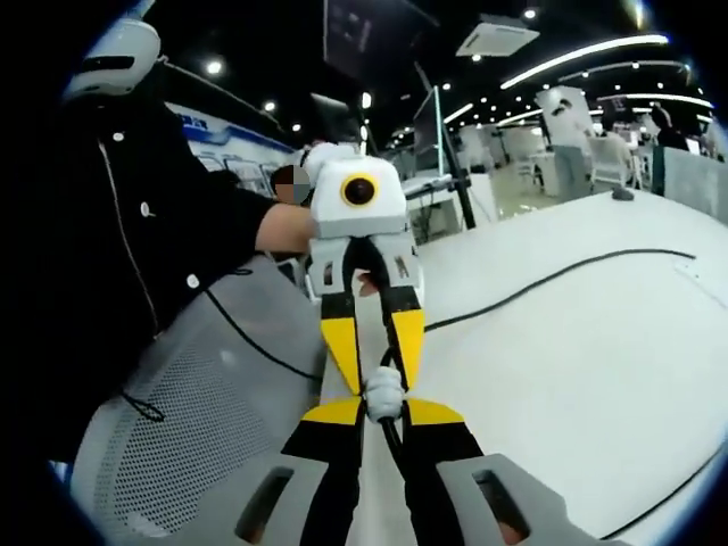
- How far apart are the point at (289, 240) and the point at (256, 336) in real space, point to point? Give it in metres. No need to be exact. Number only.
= 0.14
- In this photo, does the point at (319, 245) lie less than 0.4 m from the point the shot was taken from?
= yes
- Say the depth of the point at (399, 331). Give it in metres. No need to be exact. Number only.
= 0.14
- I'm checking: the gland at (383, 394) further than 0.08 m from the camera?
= yes
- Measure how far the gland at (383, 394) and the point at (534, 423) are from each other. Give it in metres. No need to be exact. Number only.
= 0.14
